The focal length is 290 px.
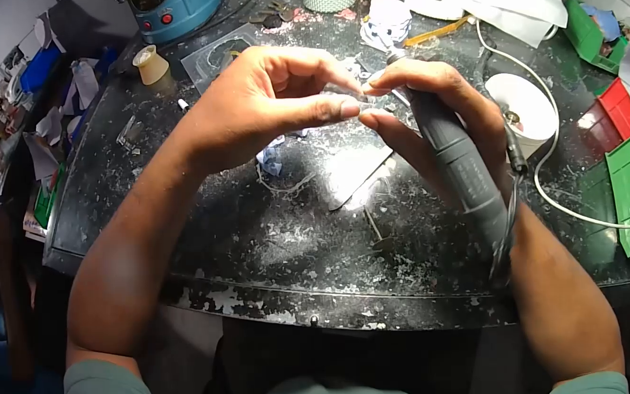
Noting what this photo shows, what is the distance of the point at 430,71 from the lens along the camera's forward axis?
0.144 m

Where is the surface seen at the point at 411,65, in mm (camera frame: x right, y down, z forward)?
(52, -77, 149)

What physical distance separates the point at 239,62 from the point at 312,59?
4.9 cm

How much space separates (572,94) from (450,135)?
1.343 feet

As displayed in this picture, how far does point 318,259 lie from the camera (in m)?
0.268

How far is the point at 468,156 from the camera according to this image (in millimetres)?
152

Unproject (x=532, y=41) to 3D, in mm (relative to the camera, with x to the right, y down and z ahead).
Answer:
(356, -284, 345)

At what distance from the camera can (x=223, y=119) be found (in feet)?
0.555

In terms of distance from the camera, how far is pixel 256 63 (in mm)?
172

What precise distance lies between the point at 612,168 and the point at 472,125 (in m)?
0.355

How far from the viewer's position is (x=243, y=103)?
0.169 m

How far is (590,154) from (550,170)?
0.106 meters

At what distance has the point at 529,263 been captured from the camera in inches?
7.16

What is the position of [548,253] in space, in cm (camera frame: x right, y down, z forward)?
(18.8, 4.3, 17.7)

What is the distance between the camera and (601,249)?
0.231 m

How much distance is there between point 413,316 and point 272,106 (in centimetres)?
21.3

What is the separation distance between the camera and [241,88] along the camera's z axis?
17.0 centimetres
